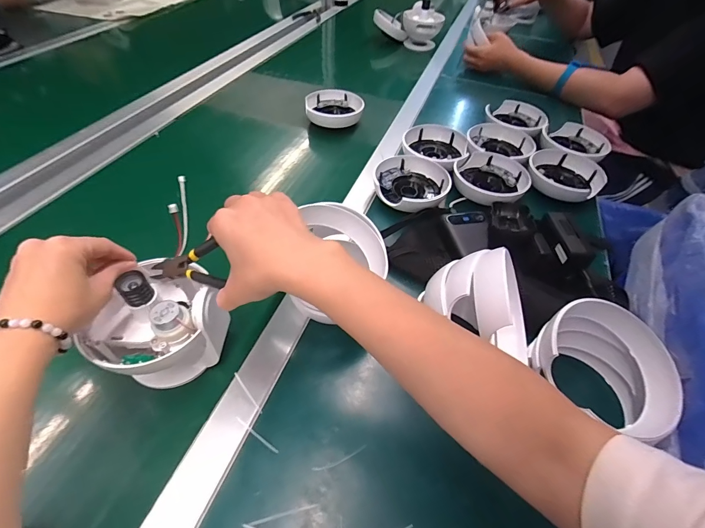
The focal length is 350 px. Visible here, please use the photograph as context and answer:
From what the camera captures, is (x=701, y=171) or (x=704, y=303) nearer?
(x=704, y=303)

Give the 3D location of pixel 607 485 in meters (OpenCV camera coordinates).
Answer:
(0.128, 0.111, 0.176)

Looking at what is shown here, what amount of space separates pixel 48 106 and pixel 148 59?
23.06 inches

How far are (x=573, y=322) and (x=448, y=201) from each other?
27.2 centimetres

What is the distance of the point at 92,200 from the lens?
0.583 meters

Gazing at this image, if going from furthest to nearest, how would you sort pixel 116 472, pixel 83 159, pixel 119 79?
pixel 119 79 > pixel 83 159 > pixel 116 472

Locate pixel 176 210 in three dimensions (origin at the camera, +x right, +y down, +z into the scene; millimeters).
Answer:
(-172, -52, 341)

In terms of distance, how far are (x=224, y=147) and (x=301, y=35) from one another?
0.592 metres

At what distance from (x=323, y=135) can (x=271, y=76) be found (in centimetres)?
30.1

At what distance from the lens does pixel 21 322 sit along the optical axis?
224 millimetres

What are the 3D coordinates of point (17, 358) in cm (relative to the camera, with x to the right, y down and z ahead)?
(-20.4, 5.8, 21.2)

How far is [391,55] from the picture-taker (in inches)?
44.93

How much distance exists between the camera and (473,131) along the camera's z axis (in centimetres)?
65.5

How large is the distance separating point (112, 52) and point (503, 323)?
1.758 m

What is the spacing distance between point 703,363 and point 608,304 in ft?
0.310

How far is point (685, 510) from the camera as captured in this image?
0.505 ft

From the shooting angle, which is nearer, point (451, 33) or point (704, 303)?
point (704, 303)

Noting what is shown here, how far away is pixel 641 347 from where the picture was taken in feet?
1.070

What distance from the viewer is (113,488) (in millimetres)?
296

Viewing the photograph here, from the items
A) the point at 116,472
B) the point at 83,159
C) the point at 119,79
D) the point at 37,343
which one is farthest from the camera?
the point at 119,79

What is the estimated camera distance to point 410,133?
64.5 cm

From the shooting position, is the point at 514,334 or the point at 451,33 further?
the point at 451,33

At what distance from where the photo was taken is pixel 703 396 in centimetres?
30.4
